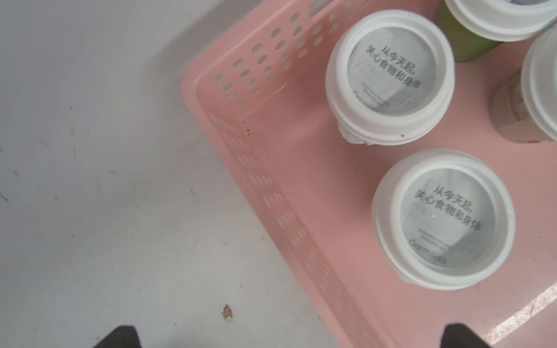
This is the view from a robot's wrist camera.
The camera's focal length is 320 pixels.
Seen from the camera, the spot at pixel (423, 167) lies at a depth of seventeen centimetres.
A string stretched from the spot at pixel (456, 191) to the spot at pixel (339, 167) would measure nine centimetres.
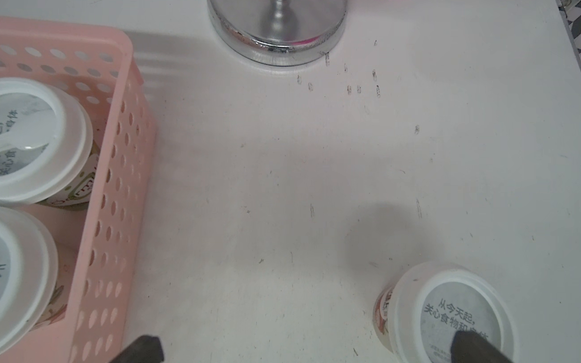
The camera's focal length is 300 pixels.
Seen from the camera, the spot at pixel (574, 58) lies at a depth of thirty-eight centimetres.
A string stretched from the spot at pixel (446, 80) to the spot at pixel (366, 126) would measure twelve centimetres.
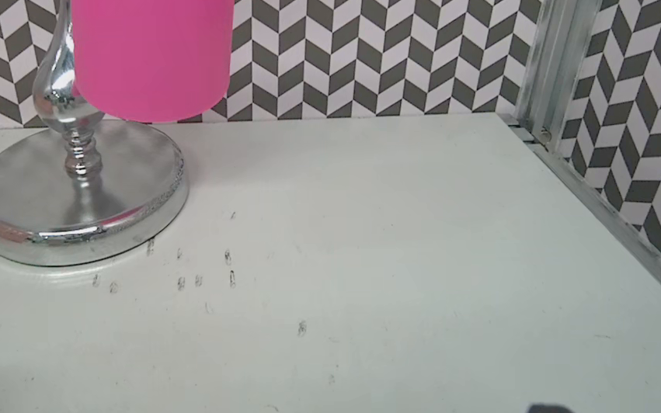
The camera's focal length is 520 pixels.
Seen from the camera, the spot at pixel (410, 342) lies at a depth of thirty centimetres.
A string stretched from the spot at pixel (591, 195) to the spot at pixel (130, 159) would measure thirty-five centimetres.
